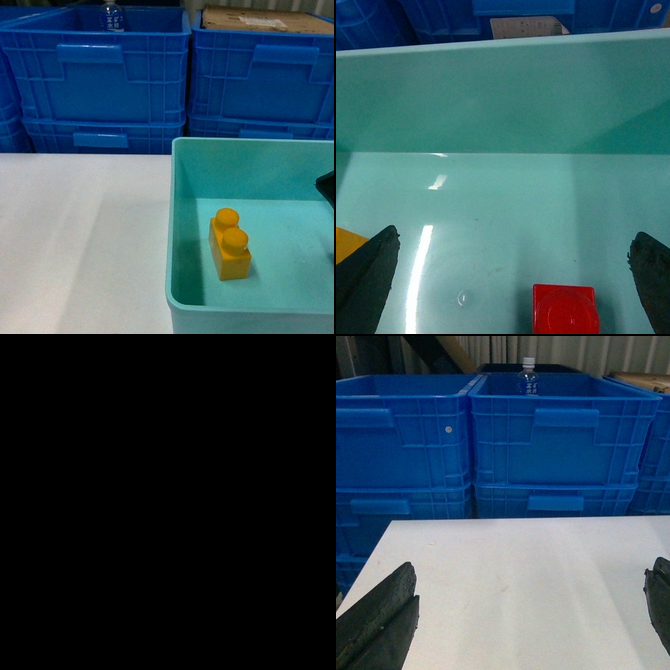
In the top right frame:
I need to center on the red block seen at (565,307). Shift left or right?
right
